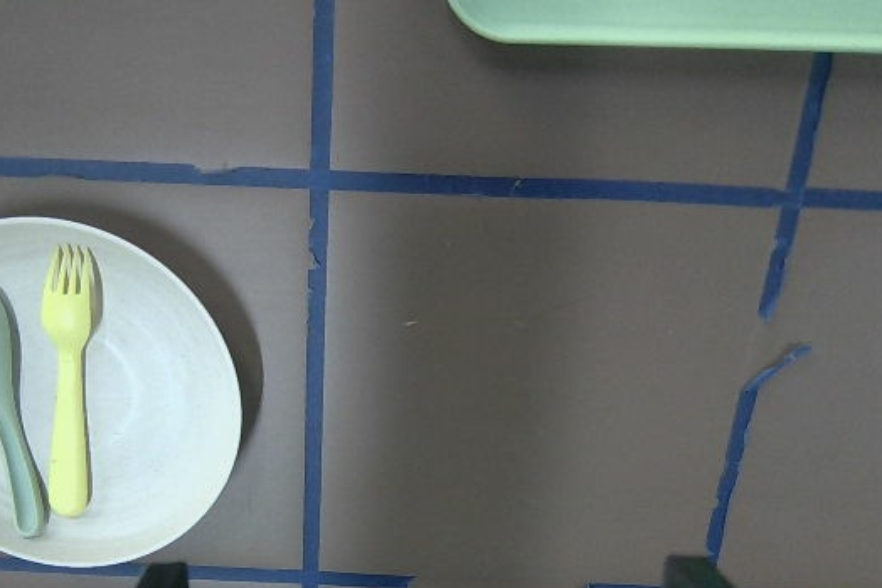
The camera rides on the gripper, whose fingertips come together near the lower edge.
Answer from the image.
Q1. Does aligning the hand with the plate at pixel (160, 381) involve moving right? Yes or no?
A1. No

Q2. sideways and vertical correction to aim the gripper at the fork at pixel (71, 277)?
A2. Left by 172 millimetres / up by 43 millimetres

